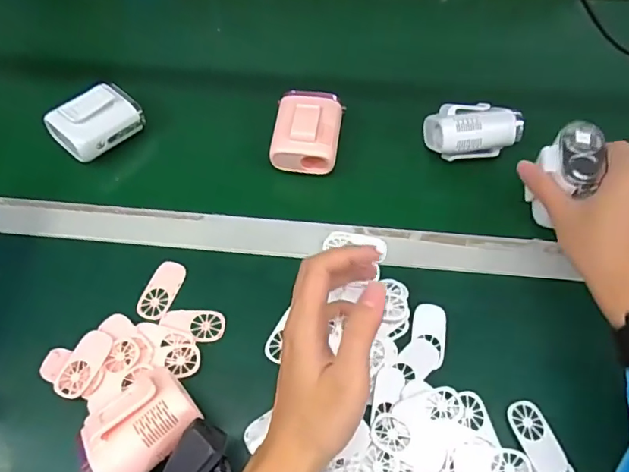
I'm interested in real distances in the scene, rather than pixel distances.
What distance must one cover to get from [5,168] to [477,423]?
112.7 centimetres

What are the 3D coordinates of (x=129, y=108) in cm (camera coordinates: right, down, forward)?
(-20.0, -13.7, 54.2)

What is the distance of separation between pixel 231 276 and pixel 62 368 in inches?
6.37

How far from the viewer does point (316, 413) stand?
12.37 inches

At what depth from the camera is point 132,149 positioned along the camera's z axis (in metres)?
0.594

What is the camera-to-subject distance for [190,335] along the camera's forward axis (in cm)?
44.7

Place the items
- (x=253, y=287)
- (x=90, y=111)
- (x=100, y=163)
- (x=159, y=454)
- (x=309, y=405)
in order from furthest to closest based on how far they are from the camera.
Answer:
(x=100, y=163) → (x=90, y=111) → (x=253, y=287) → (x=159, y=454) → (x=309, y=405)

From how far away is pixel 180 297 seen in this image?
0.467 meters

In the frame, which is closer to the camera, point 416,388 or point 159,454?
point 159,454

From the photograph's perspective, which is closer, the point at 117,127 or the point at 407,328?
the point at 407,328

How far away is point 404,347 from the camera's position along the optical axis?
0.439 meters

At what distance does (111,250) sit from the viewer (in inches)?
19.86

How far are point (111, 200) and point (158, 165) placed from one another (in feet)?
0.251

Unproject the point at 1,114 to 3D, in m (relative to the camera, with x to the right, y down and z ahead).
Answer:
(-0.656, -0.255, 1.053)

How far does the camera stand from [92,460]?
347 mm

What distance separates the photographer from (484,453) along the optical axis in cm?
39.2

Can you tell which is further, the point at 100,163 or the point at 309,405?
the point at 100,163

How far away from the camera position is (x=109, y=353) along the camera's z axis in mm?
432

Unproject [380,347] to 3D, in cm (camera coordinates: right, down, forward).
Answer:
(5.6, 9.4, 42.4)

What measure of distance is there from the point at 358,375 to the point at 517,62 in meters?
0.767

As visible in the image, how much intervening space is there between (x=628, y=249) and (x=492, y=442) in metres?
0.181

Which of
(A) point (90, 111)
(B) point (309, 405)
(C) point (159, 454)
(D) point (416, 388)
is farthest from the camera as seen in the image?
(A) point (90, 111)

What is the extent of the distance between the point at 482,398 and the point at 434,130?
0.273 m
